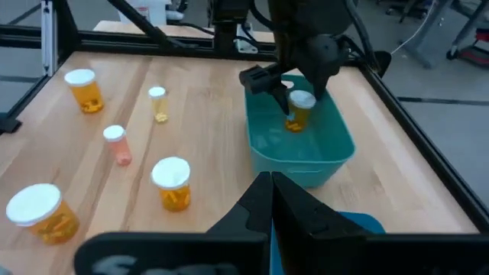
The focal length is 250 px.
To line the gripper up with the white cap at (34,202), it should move 23 centimetres left and 9 centimetres down.
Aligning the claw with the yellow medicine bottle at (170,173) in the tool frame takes 10 centimetres left and 8 centimetres down.
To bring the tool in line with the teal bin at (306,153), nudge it right.
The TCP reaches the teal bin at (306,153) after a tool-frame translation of 9 centimetres right, 12 centimetres down and 29 centimetres forward.
